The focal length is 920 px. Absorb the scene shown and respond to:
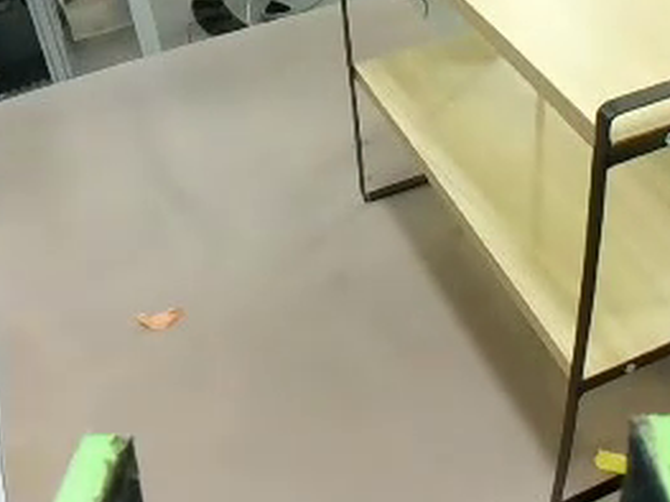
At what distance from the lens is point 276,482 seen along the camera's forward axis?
0.709 meters

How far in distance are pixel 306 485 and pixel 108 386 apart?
209 mm

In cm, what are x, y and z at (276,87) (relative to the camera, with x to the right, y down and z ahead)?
(-7.1, -19.6, 109.8)

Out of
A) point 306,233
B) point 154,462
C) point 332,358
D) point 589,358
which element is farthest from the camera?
point 306,233

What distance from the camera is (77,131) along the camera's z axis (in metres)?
1.079

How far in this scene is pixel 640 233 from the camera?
0.632 m

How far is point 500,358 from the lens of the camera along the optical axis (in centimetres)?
77.0

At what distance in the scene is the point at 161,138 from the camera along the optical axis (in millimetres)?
1048

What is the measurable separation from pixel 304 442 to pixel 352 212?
0.274 m

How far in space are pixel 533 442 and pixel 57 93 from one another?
766mm

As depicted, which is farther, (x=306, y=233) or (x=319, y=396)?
(x=306, y=233)

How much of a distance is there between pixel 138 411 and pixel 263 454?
0.404 feet

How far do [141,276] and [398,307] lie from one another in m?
0.256

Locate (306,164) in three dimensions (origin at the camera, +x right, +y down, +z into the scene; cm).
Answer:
(-3.0, -9.3, 98.5)

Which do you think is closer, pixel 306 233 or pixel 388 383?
pixel 388 383

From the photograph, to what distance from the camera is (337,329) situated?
814mm

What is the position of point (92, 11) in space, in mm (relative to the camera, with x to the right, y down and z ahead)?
(-845, -824, 3047)

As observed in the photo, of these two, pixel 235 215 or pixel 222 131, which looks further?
pixel 222 131

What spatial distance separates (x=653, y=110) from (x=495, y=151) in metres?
0.285

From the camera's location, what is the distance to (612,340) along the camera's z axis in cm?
56.4

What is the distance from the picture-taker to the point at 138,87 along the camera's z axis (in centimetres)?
113.2

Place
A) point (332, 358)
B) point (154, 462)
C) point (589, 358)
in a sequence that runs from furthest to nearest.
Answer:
point (332, 358)
point (154, 462)
point (589, 358)

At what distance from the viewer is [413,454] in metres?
0.713
